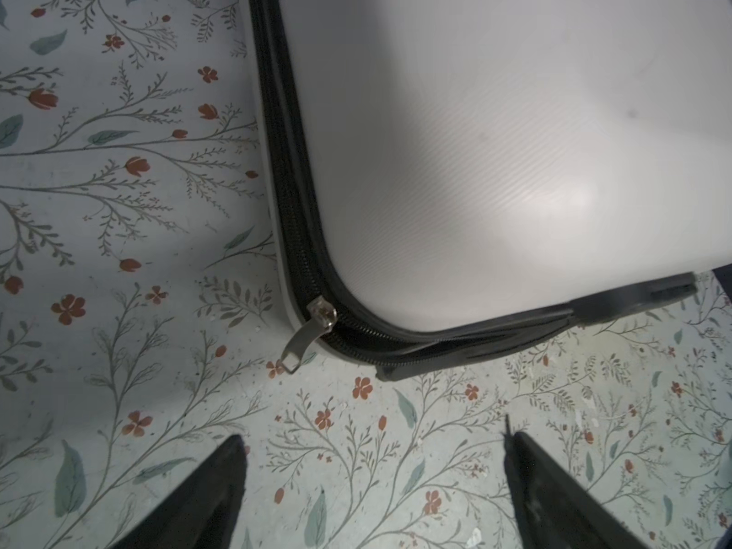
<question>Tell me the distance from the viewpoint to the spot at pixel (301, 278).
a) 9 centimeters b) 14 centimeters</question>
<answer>b</answer>
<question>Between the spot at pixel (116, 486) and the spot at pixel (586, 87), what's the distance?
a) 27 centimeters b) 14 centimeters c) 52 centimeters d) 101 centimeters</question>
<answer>a</answer>
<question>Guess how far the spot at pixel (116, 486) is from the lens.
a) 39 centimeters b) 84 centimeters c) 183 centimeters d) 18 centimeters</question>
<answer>d</answer>
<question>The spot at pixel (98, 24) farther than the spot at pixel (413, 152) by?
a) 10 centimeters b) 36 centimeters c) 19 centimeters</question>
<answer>c</answer>
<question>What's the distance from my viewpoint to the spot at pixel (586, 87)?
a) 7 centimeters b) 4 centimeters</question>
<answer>a</answer>
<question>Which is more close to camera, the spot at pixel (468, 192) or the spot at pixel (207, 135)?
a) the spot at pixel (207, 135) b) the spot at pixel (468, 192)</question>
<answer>b</answer>
